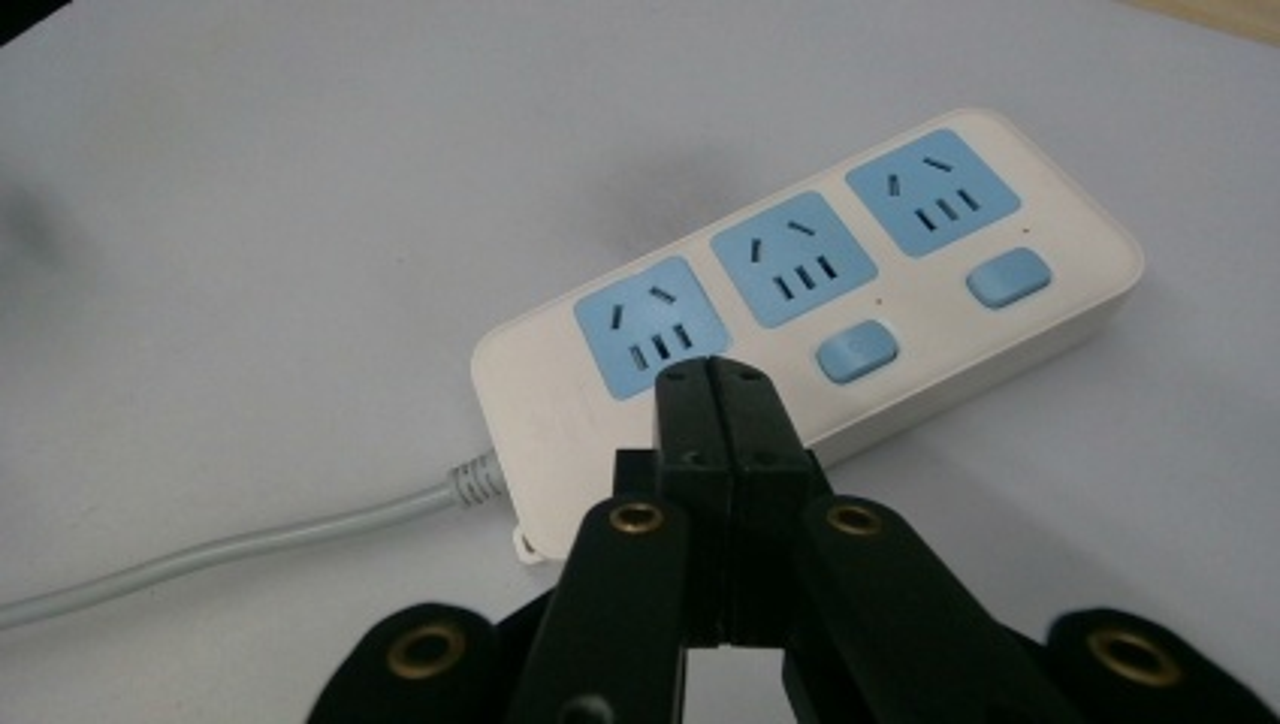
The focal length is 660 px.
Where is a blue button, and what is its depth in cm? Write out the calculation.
Pixel: (858, 351)
Edge pixels: (822, 368), (889, 335)
Size in pixels = √((889 - 822)² + (368 - 335)²) = 75 px
Physical size ≈ 1.8 cm
Depth = focal length × physical size / size in pixels = 660 × 1.8 / 75 = 15.8 cm
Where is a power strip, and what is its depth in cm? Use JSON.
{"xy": [919, 273], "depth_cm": 16.2}
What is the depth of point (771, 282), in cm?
17.0
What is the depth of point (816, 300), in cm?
16.5
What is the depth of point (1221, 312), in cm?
17.2
